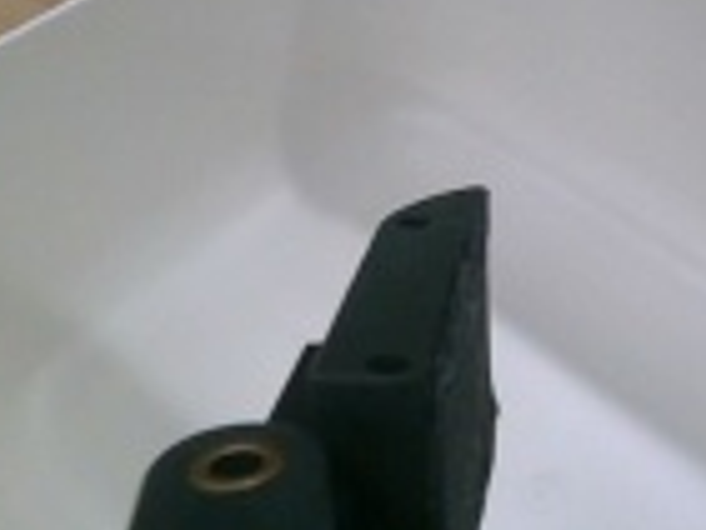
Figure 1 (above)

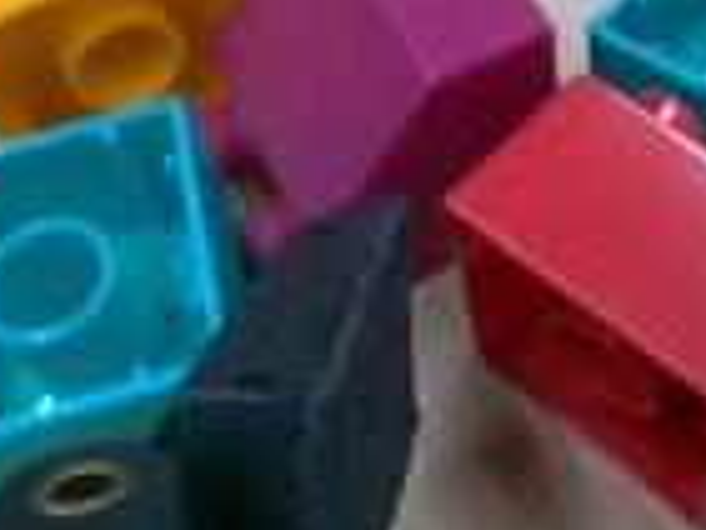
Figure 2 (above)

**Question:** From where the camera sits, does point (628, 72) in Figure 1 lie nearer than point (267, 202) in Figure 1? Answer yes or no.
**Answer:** yes

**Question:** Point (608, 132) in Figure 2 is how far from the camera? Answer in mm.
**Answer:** 84

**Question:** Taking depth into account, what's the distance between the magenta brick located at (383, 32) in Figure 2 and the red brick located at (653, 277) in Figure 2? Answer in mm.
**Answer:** 36

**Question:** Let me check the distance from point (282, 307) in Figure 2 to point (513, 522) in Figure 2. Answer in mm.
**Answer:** 46

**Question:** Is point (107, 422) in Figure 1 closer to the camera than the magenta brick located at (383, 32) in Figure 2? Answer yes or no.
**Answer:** no

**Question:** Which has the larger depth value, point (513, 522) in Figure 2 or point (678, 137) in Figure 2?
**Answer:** point (513, 522) in Figure 2

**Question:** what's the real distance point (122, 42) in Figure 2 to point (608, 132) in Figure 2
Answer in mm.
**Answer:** 63

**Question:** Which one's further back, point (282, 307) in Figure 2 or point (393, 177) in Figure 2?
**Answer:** point (393, 177) in Figure 2

